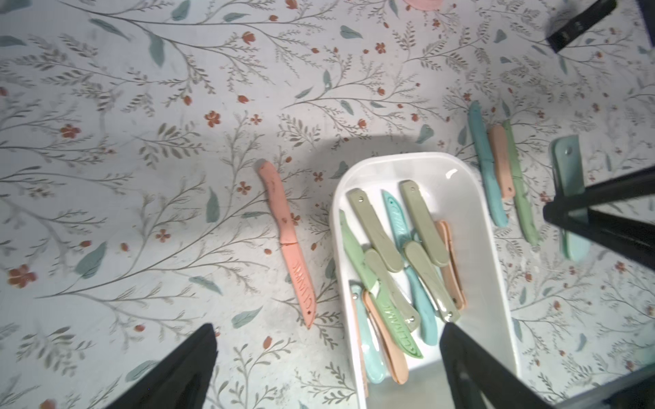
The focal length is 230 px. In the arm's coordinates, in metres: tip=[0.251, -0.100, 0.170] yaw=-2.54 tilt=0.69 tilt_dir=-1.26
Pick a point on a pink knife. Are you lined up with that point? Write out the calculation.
Pink knife: at (287, 241)
Where the gripper would land if lowered vertically: (293, 283)
Gap right in the image ≈ -0.009 m
Gap up in the image ≈ 0.040 m
Image right, in the arm's axes = (cos(yaw), sin(yaw)) = (cos(-2.54), sin(-2.54)) = (-0.824, -0.566)
Image up, in the arm's axes = (-sin(yaw), cos(yaw)) = (0.566, -0.824)
Move = gap right × image right + gap up × image up = -0.009 × (-0.824, -0.566) + 0.040 × (0.566, -0.824) = (0.030, -0.028) m
Goal = tip + move = (0.251, -0.100) + (0.030, -0.028) = (0.281, -0.128) m
Length of the move = √(0.030² + (-0.028)²) = 0.041 m
Lined up (within 0.02 m)? 0.041 ≥ 0.02, so no
